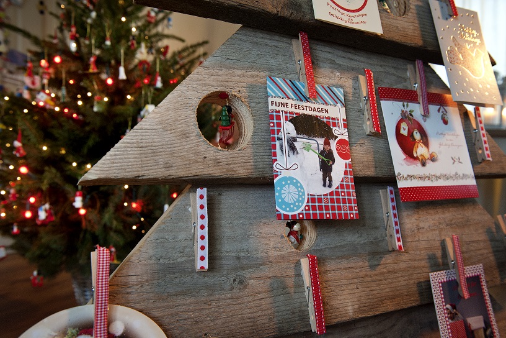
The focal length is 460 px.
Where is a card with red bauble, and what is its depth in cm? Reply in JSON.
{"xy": [427, 146], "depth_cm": 49.2}
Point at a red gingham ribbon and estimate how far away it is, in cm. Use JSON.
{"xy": [316, 294], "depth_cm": 39.9}
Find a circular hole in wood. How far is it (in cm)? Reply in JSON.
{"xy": [225, 120], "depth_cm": 41.8}
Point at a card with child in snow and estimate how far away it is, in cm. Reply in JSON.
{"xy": [310, 153], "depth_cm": 41.7}
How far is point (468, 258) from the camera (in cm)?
50.5
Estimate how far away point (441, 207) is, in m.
0.510
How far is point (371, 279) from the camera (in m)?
0.440
